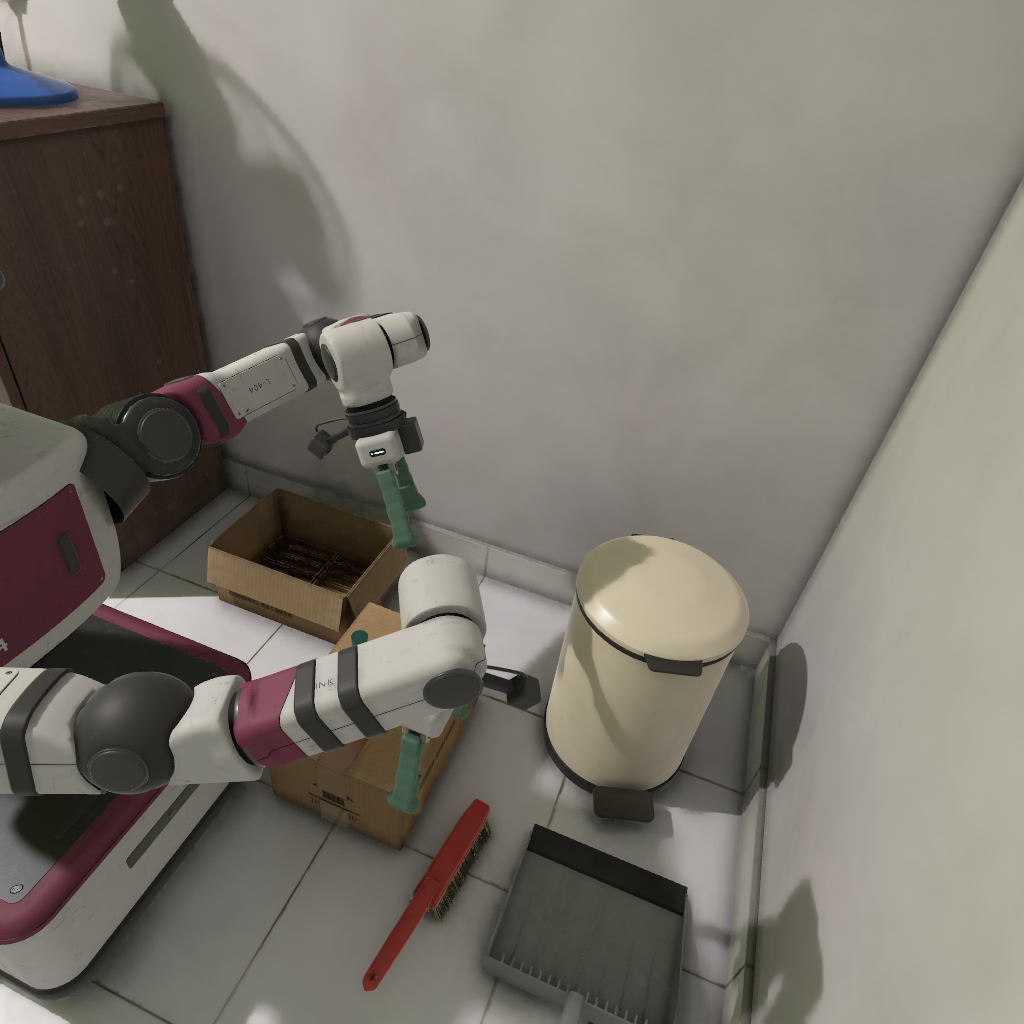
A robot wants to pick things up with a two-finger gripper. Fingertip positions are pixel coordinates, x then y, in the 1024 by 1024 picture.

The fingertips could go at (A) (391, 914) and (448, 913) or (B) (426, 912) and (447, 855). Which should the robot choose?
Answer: A

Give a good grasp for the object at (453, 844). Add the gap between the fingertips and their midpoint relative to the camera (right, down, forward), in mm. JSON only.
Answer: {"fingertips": [[412, 882], [447, 905]], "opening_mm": 56, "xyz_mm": [-111, 520, 926]}

